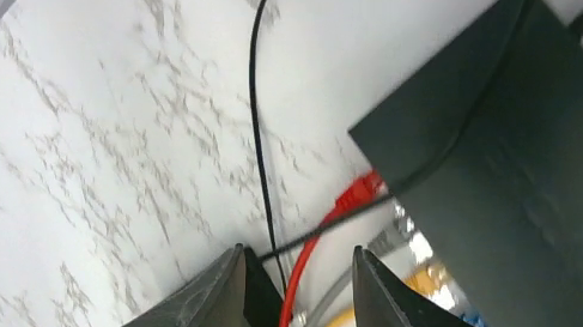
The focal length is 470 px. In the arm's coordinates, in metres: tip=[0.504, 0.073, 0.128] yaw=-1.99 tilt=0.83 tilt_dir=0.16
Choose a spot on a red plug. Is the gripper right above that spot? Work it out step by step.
Red plug: at (359, 191)
Where the gripper would land: (394, 205)
Gap right in the image ~ -0.022 m
Gap up in the image ~ 0.003 m
Image right, in the arm's axes = (cos(yaw), sin(yaw)) = (cos(-1.99), sin(-1.99)) = (-0.407, -0.913)
Image up, in the arm's axes = (-sin(yaw), cos(yaw)) = (0.913, -0.407)
Move = gap right * image right + gap up * image up = -0.022 * (-0.407, -0.913) + 0.003 * (0.913, -0.407) = (0.012, 0.019) m
New position = tip + move = (0.504, 0.073) + (0.012, 0.019) = (0.516, 0.092) m
Length of the move = sqrt(0.012**2 + 0.019**2) = 0.022 m
Lined up (within 0.02 m)? 0.022 >= 0.02, so no
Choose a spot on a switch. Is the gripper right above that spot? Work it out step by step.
Switch: at (533, 182)
Where the gripper would land: (394, 205)
Gap right in the image ~ 0.059 m
Gap up in the image ~ 0.017 m
Image right, in the arm's axes = (cos(yaw), sin(yaw)) = (cos(-1.99), sin(-1.99)) = (-0.407, -0.913)
Image up, in the arm's axes = (-sin(yaw), cos(yaw)) = (0.913, -0.407)
Move = gap right * image right + gap up * image up = 0.059 * (-0.407, -0.913) + 0.017 * (0.913, -0.407) = (-0.008, -0.061) m
New position = tip + move = (0.504, 0.073) + (-0.008, -0.061) = (0.496, 0.012) m
Length of the move = sqrt((-0.008)**2 + (-0.061)**2) = 0.062 m
Lined up (within 0.02 m)? 0.062 >= 0.02, so no
